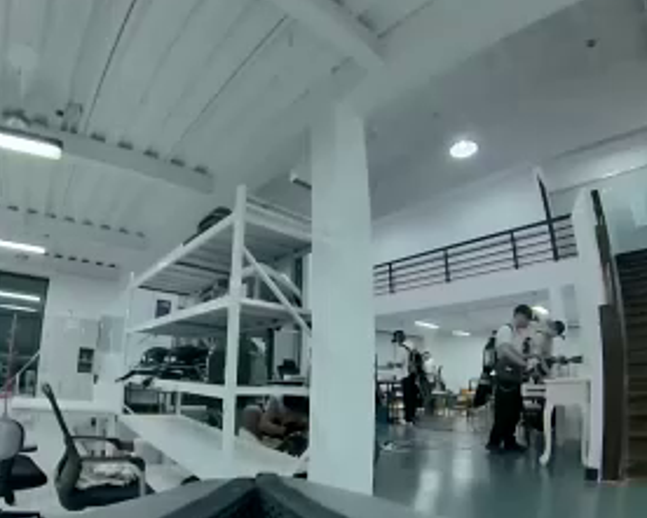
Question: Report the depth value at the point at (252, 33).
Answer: Depth: 184.3 centimetres.

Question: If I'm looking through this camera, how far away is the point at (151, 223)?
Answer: 412.7 centimetres from the camera.

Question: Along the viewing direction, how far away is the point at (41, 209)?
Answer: The depth is 346.0 centimetres.

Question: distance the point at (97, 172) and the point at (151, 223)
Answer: Roughly 126.6 centimetres.

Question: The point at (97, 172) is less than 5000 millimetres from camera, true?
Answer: yes

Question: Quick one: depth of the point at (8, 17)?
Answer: About 133.6 centimetres.

